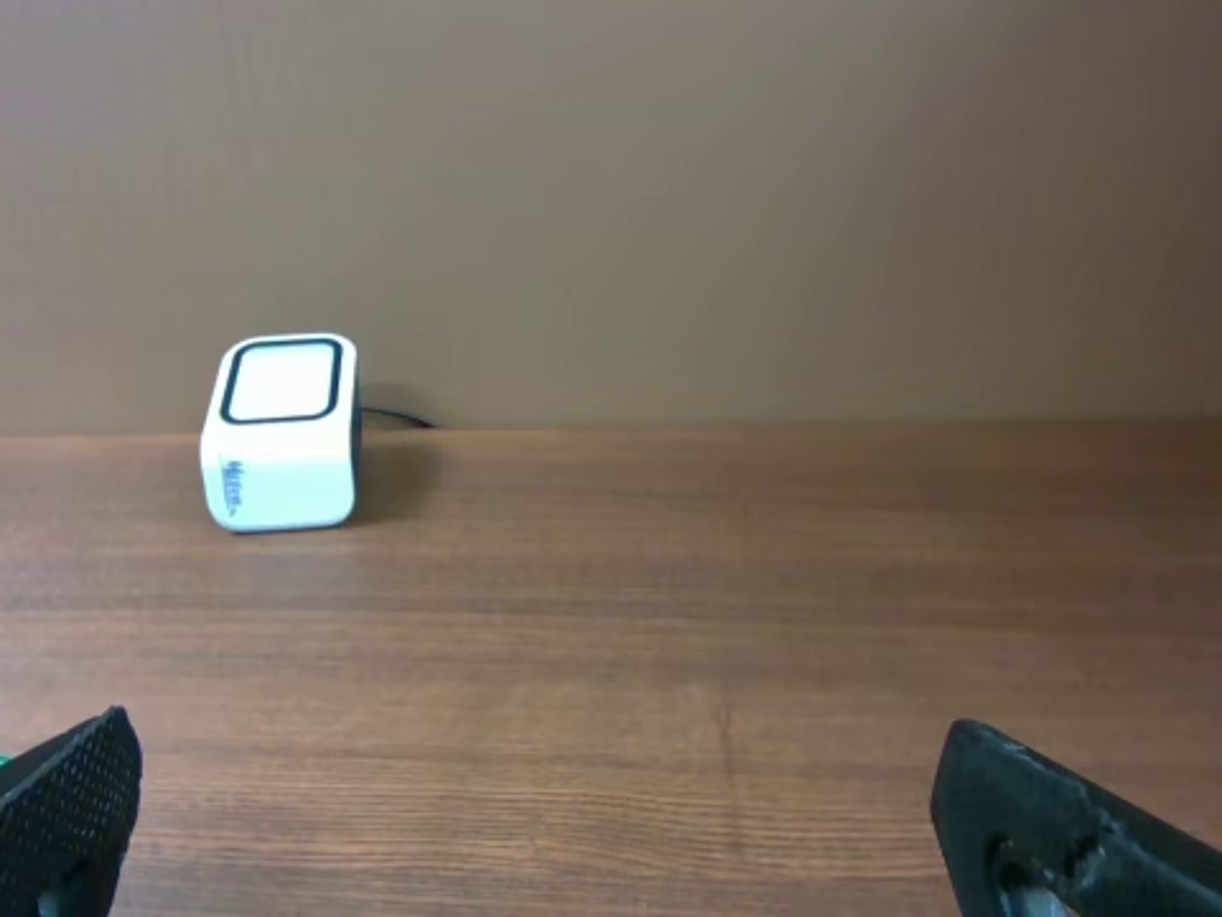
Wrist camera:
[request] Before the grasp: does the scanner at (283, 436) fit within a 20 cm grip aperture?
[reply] Yes
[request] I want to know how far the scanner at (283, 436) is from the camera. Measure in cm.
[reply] 49.6
